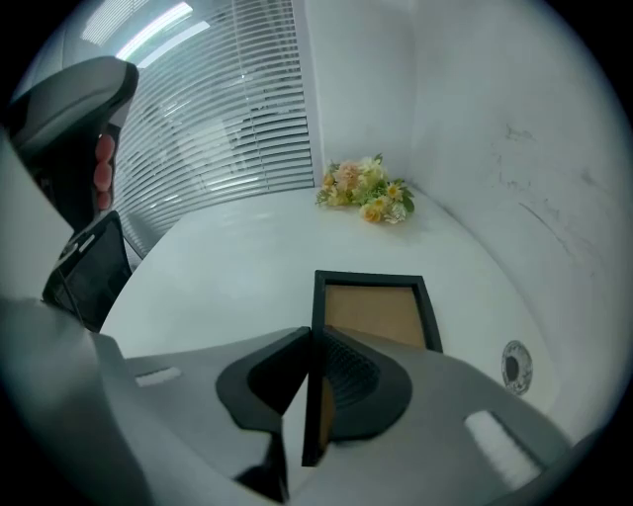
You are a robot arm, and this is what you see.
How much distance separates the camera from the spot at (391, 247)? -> approx. 21.7 cm
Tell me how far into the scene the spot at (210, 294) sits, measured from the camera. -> approx. 18.6 cm
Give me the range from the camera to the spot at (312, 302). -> approx. 16.4 cm
